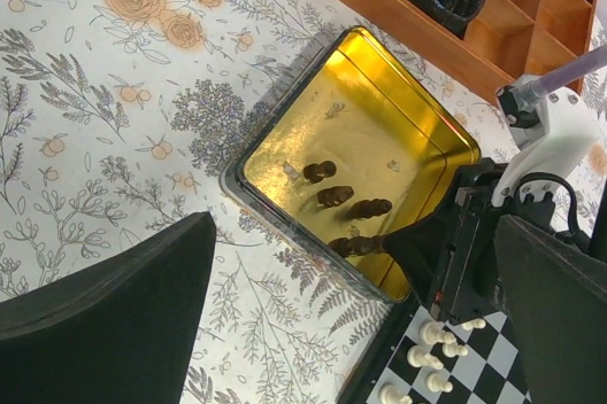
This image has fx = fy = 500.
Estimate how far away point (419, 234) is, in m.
0.353
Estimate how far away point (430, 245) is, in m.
0.343
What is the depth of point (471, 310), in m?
0.306
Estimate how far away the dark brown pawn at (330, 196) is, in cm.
44.4
